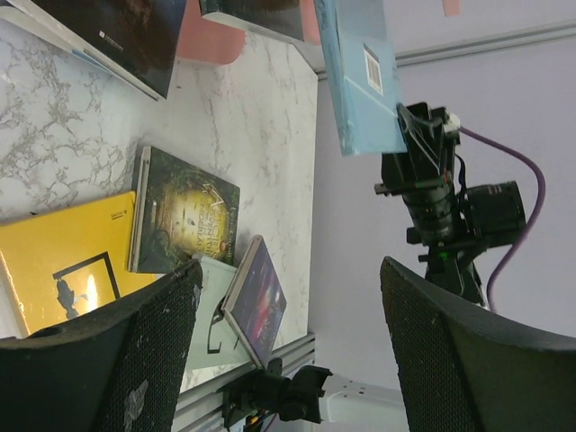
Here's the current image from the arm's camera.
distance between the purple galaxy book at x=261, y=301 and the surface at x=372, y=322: 39 cm
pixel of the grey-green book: x=209, y=326
